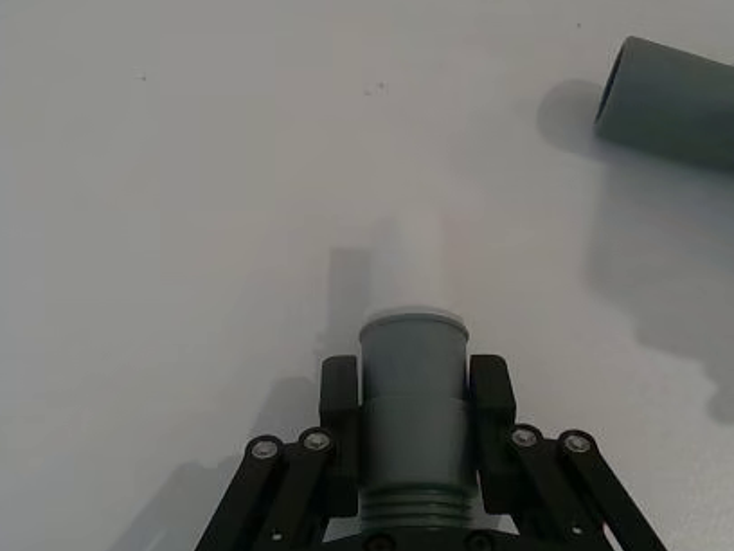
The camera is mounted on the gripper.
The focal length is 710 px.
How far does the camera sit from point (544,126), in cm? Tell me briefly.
About 21.7 cm.

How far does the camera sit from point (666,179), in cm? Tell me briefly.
About 20.9 cm.

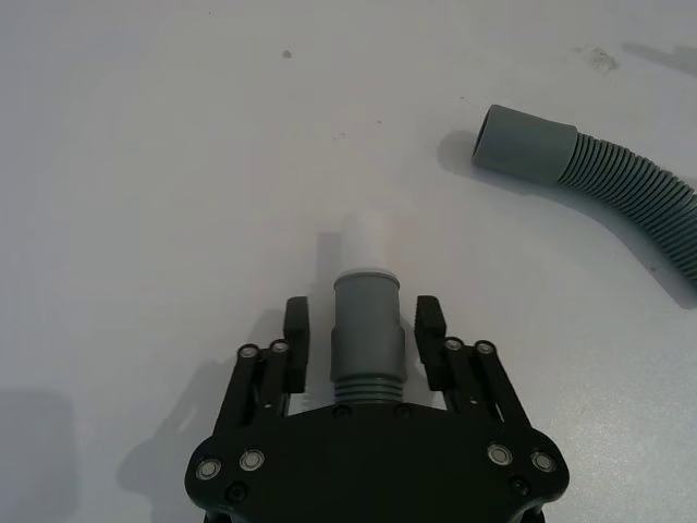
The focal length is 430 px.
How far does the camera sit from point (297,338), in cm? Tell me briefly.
About 15.5 cm.

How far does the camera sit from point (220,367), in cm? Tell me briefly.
About 17.8 cm.

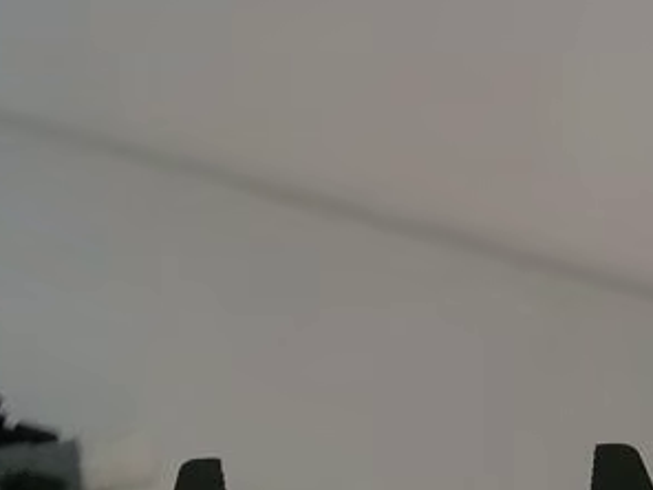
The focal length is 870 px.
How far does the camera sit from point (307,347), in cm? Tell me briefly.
About 47.1 cm.

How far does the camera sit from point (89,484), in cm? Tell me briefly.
About 37.7 cm.

